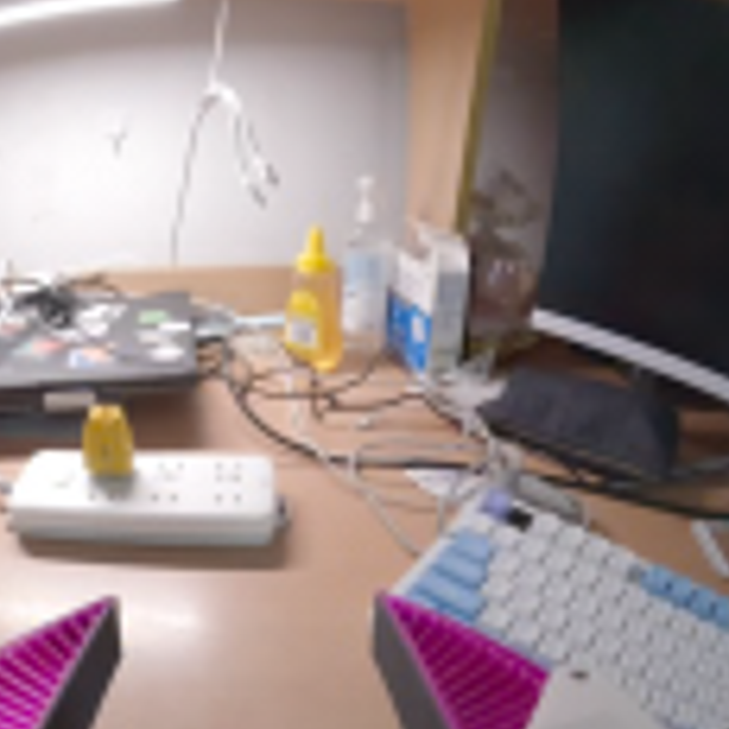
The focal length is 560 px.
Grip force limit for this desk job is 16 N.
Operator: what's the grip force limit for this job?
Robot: The grip force limit is 16 N.
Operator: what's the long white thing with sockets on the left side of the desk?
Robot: It's a power strip.
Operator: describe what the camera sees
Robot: A cluttered wooden desk with a power strip, a keyboard, a monitor, some bottles, a sticker-covered dark laptop-like item and tangled cables, with two gripper fingers at the bottom.
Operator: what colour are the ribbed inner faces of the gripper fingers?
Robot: Magenta pink
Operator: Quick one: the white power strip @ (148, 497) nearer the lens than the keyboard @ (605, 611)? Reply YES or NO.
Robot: NO
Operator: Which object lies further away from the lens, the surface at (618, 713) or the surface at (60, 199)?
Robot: the surface at (60, 199)
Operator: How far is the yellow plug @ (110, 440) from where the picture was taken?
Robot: 32.8 centimetres
